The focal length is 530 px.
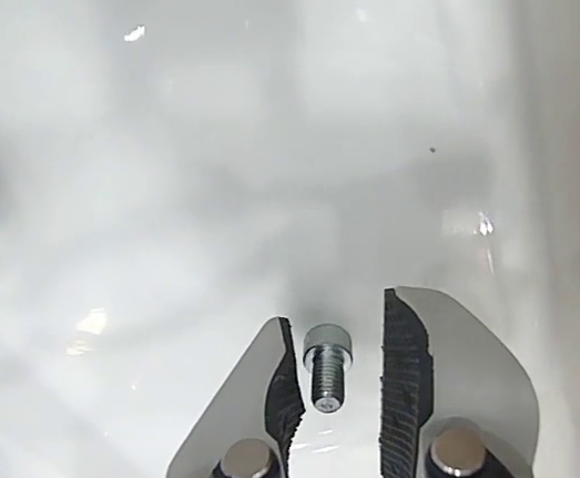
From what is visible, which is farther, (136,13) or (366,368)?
(366,368)

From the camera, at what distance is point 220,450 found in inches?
3.52

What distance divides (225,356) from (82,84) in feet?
0.236

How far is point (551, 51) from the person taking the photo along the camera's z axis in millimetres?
92

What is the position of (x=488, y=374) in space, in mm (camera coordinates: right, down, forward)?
(35, 25, 92)

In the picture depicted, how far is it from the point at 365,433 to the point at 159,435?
0.214ft

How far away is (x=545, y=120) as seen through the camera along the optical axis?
98 millimetres

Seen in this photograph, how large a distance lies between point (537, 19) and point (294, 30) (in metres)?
0.041

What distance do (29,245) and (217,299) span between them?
1.68 inches

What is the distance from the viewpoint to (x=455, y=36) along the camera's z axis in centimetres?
9.5

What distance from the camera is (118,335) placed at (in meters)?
0.148

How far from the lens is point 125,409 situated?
0.165m

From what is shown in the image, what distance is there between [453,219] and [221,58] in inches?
2.13

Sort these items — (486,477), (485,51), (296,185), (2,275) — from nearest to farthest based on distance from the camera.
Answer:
(486,477) → (485,51) → (296,185) → (2,275)

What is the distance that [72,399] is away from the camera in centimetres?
16.5

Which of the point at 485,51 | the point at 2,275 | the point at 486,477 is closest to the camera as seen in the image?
the point at 486,477

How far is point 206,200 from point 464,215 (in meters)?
0.055

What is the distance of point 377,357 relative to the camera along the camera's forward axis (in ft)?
0.459

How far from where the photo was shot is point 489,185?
108 millimetres

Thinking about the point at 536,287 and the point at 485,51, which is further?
the point at 536,287

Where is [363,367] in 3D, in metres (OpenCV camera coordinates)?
(0.018, 0.035, 0.142)

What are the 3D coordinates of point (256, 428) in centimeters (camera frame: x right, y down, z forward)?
(-0.7, 3.3, 9.3)

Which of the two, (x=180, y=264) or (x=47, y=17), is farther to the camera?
(x=180, y=264)
